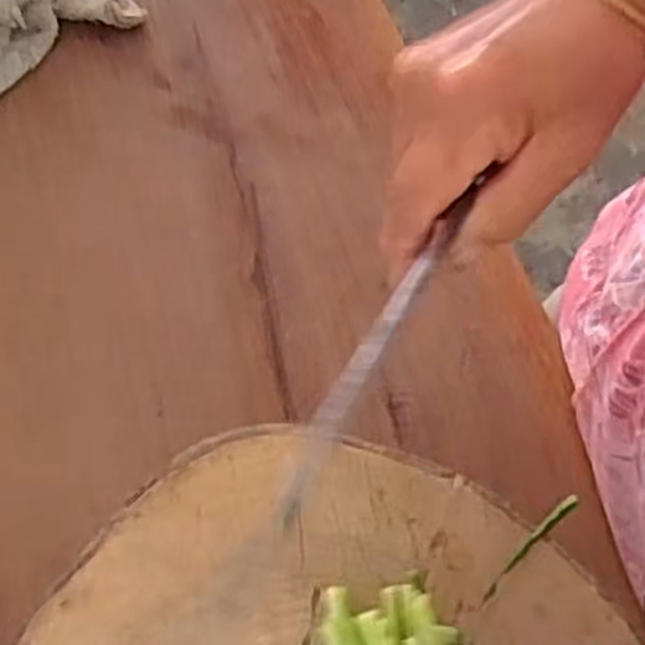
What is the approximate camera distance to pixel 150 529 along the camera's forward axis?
0.40 meters

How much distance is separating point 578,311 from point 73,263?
0.953ft

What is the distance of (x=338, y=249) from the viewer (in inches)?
21.46

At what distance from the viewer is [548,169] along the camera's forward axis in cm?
30.4

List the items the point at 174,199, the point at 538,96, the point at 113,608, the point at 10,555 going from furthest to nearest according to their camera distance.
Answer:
the point at 174,199, the point at 10,555, the point at 113,608, the point at 538,96

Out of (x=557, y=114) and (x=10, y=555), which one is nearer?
(x=557, y=114)

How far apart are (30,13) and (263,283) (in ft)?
0.74

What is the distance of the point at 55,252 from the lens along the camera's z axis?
1.772 ft

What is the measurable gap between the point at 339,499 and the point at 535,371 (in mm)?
174

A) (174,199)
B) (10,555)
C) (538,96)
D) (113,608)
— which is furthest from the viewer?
(174,199)

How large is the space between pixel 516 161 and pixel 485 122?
0.077 feet

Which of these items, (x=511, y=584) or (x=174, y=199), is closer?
(x=511, y=584)

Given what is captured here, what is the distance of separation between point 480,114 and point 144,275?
30.2cm

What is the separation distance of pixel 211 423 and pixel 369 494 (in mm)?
140

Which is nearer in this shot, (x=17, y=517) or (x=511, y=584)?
(x=511, y=584)

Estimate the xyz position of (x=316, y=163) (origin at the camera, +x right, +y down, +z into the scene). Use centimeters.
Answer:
(-0.3, -9.9, 56.5)

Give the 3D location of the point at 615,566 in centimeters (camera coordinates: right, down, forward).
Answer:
(15.1, 12.5, 49.4)

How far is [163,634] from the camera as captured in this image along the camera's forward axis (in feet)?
1.27

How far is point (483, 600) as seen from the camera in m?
0.40

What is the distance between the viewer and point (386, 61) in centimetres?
58.5

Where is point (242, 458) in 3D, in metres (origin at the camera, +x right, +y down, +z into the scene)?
(-0.035, 0.059, 0.410)

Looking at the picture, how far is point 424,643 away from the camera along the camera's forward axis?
37.2cm

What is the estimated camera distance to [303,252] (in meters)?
0.55
